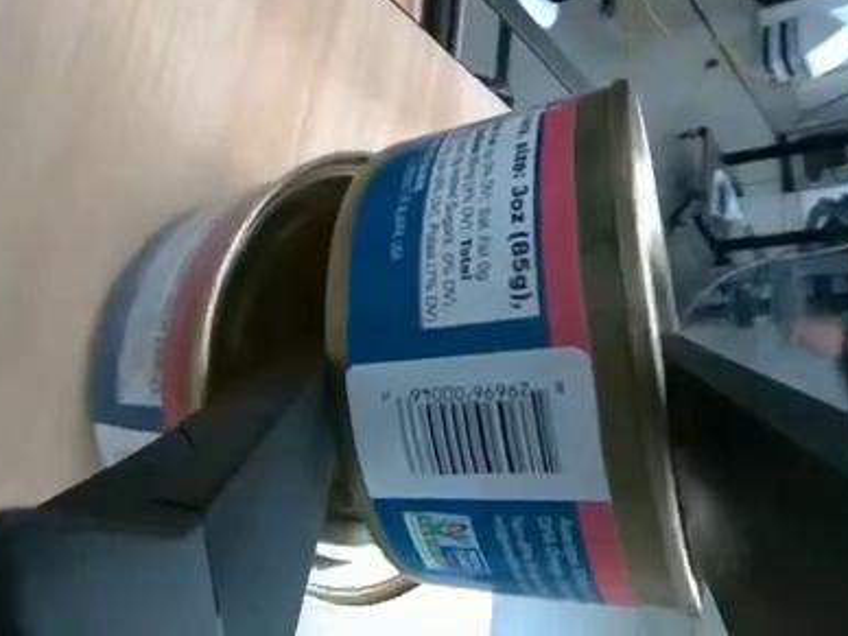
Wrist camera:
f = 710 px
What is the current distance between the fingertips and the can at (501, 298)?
2.5 cm
